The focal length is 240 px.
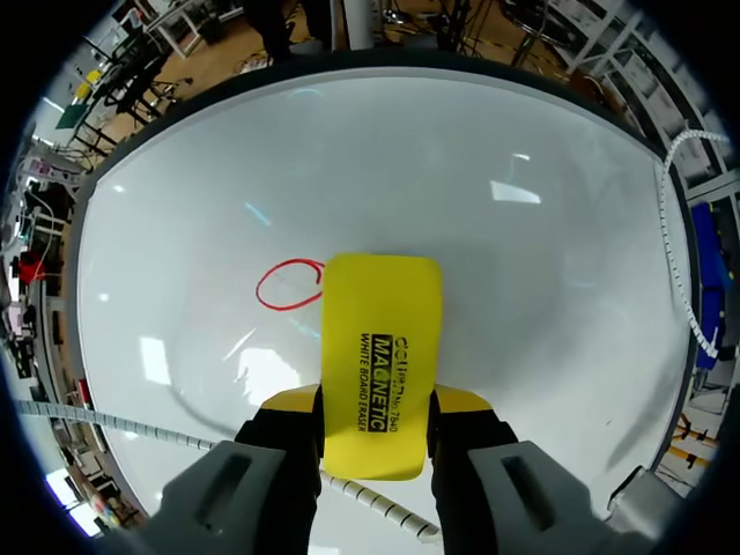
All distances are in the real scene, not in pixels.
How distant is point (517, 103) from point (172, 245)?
28.7 cm

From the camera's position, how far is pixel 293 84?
0.136 metres

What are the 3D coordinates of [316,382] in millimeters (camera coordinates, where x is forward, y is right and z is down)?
(122, -33, 54)

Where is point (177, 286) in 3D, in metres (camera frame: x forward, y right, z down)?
(0.129, -0.139, 0.002)

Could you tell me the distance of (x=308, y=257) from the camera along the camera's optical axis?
0.417 feet

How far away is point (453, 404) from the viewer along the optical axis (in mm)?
79

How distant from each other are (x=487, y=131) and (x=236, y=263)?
183 mm

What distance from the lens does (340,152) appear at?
0.131 metres

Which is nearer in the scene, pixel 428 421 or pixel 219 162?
pixel 428 421

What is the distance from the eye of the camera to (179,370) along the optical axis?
0.410ft

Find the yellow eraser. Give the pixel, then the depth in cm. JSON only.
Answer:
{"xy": [382, 346], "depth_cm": 8.7}

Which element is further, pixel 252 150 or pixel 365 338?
pixel 252 150

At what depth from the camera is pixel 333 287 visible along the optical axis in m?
0.089

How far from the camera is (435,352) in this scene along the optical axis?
0.287ft

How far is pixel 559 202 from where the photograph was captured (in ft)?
0.411

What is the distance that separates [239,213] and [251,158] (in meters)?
0.040

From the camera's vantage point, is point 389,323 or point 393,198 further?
point 393,198

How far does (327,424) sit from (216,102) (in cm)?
26.0
